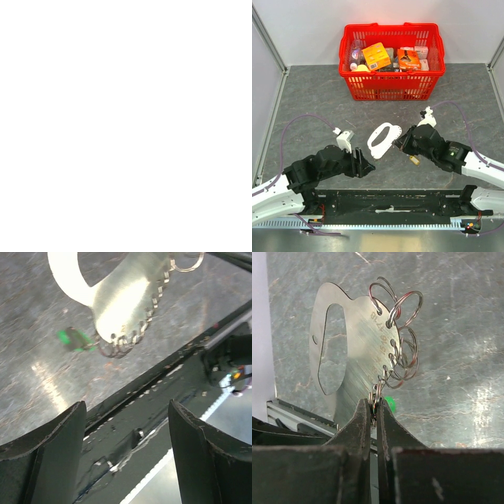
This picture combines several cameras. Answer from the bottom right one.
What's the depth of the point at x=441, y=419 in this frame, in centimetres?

I'd estimate 30.4 cm.

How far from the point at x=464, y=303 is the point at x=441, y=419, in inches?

5.9 in or so.

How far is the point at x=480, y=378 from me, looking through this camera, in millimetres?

Roughly 263 mm from the viewpoint.

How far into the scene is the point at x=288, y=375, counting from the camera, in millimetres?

I'd say 600 mm.

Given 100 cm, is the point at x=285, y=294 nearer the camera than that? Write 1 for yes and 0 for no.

1

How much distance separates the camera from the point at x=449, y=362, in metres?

Maybe 0.286 m.

